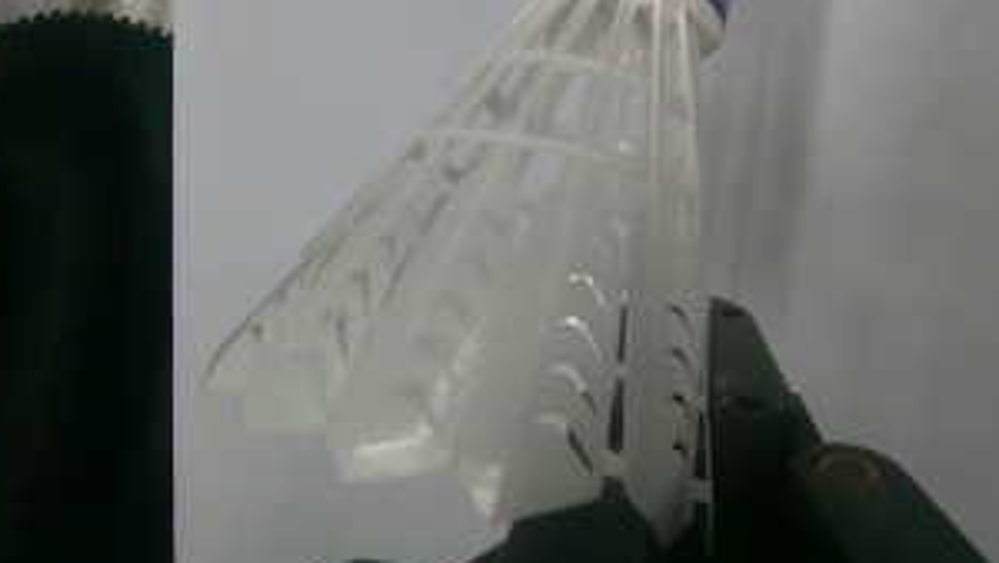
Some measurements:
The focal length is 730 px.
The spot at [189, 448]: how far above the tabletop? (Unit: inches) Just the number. 0
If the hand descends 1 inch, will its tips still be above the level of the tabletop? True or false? True
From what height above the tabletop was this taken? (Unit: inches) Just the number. 6
